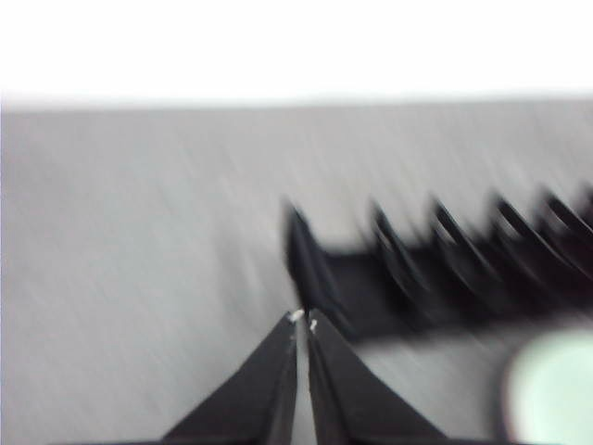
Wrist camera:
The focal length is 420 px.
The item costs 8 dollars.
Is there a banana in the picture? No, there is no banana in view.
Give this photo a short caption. Black slotted rack on a grey surface
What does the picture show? A blurry view of a black rack-like object with upright dividers on a grey surface, with a pale round object at the lower right and dark gripper tips at the bottom.
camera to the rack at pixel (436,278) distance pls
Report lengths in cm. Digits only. 44.0
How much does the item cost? It costs 8 dollars.
